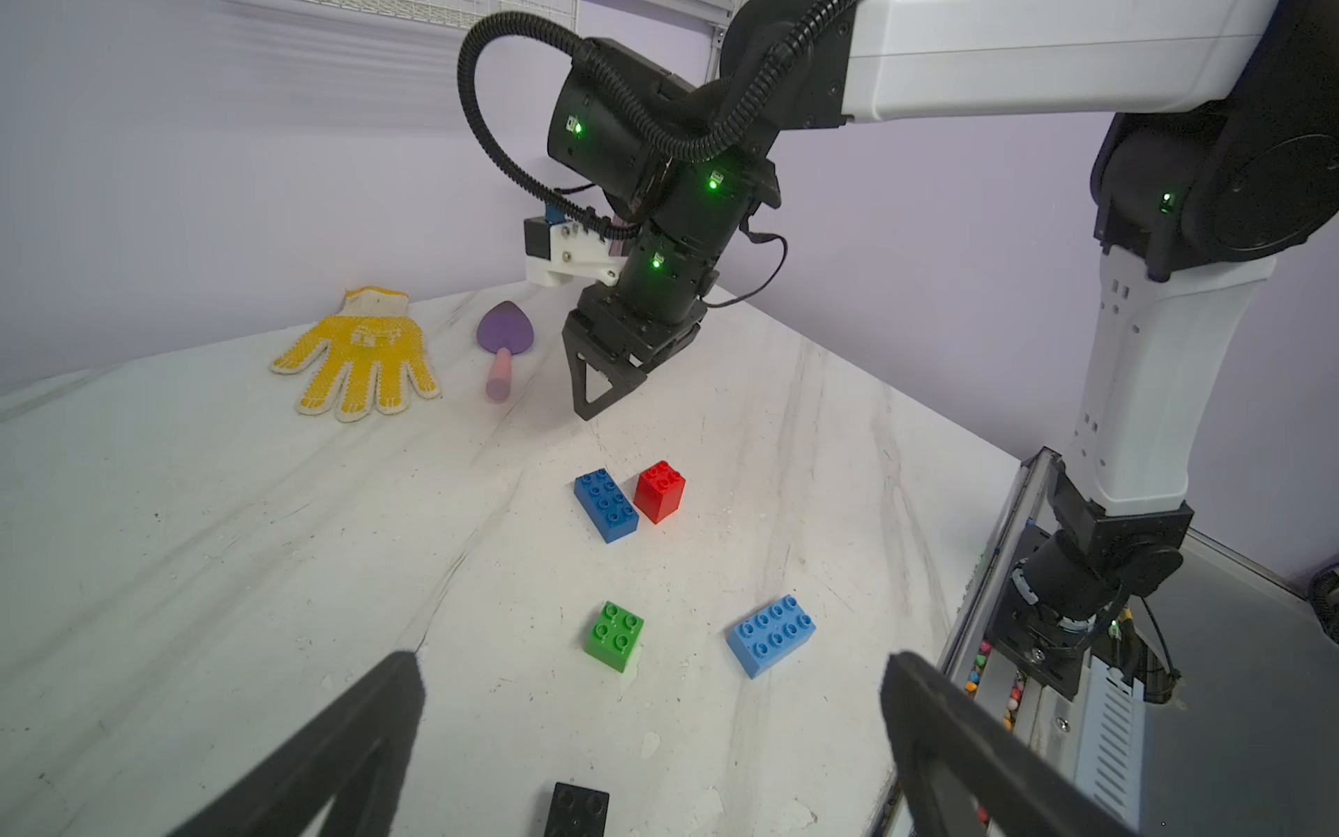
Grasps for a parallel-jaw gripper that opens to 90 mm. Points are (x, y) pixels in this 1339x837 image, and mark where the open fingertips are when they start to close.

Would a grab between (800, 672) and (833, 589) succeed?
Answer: No

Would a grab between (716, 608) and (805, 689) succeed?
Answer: Yes

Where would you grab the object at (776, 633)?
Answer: [[748, 608], [794, 672]]

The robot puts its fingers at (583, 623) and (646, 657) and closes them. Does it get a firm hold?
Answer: Yes

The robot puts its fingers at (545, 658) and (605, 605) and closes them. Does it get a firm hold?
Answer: No

